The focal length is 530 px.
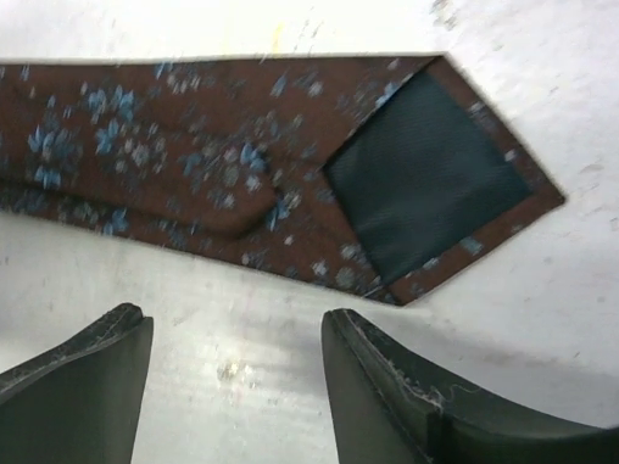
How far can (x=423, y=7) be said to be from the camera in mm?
175

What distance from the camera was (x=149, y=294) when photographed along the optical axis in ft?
0.67

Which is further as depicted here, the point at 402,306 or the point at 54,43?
the point at 54,43

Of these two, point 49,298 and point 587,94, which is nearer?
point 587,94

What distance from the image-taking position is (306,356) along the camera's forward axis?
0.19 m

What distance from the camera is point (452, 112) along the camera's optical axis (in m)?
0.17

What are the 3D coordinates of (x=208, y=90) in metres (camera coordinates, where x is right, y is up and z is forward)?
(-0.037, 0.052, 0.195)

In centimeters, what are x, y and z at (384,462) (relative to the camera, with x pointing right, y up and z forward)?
(1.2, -3.9, 8.9)

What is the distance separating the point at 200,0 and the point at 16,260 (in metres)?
0.14

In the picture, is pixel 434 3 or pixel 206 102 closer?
pixel 434 3

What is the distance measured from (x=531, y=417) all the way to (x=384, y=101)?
0.12m

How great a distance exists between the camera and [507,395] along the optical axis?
0.552ft

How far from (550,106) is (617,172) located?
26mm

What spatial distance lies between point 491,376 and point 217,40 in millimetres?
149

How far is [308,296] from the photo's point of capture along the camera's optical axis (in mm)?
186

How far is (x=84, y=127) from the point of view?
206mm

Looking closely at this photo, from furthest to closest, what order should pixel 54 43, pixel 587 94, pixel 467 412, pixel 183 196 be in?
pixel 54 43 > pixel 183 196 > pixel 587 94 > pixel 467 412

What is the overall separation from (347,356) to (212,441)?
0.10 metres

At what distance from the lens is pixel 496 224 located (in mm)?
169

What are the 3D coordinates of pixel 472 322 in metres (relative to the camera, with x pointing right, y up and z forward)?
(0.050, -0.028, 0.171)

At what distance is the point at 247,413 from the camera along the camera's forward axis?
193 millimetres

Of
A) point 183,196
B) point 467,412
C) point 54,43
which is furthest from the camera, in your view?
point 54,43

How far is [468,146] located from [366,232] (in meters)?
0.04
